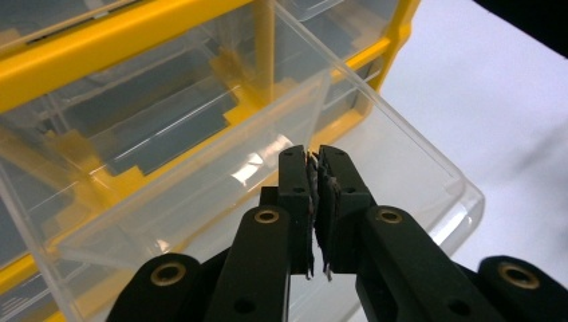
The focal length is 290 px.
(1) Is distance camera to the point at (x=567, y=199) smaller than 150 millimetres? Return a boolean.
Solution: false
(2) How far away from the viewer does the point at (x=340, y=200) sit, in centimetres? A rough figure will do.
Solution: roughly 8 centimetres
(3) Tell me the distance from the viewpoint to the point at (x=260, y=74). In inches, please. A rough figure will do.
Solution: roughly 7 inches
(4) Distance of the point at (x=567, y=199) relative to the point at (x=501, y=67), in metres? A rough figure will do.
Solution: roughly 0.19 metres
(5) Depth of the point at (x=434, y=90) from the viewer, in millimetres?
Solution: roughly 373 millimetres
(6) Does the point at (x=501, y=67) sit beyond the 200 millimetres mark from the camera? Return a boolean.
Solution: true
